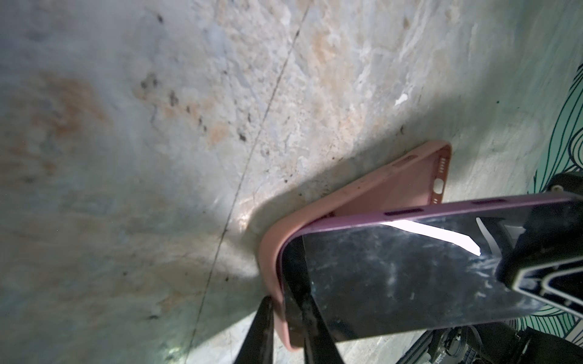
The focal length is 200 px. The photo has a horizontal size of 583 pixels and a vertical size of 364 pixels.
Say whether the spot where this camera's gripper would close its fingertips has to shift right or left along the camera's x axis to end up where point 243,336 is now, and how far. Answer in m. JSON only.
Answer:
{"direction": "left", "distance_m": 0.020}

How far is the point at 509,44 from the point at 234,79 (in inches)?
9.54

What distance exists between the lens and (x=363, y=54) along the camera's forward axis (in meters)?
0.09

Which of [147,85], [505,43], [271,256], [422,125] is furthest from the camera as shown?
[505,43]

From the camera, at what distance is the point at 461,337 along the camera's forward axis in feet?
1.02

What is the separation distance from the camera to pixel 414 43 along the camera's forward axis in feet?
0.35

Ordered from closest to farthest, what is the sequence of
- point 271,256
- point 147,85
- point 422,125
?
point 147,85 < point 271,256 < point 422,125

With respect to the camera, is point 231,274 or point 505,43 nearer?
point 231,274

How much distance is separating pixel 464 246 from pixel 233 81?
4.56 inches

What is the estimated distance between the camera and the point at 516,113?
0.778 ft

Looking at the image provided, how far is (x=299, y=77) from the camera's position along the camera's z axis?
77 mm

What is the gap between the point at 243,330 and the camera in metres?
0.10

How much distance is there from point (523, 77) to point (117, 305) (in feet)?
1.19

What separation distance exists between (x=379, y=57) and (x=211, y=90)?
80mm

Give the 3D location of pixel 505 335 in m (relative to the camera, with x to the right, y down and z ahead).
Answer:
(0.332, 0.210, 0.309)

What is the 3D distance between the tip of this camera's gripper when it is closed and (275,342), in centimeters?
3.5

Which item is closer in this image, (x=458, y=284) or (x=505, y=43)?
(x=458, y=284)

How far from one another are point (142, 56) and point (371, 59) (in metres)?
0.09

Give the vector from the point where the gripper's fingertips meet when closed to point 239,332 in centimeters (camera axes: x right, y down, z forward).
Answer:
(-2.2, 1.3, 0.2)

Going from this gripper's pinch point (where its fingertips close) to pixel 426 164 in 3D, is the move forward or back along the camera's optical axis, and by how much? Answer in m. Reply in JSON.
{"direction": "forward", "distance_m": 0.053}

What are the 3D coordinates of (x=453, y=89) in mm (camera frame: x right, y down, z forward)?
(115, -64, 141)

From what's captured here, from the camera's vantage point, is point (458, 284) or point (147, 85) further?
point (458, 284)

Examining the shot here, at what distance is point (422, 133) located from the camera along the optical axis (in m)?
0.14

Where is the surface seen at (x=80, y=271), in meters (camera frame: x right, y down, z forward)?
(-0.058, 0.022, 0.057)

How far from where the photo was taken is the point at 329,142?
94 millimetres

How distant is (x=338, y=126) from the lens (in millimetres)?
94
